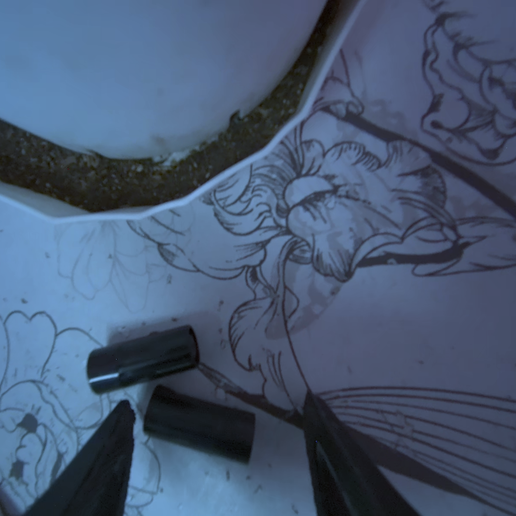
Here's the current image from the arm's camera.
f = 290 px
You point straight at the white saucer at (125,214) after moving 27 millimetres to the left and 56 millimetres up.
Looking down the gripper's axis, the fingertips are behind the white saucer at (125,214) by 25 millimetres.
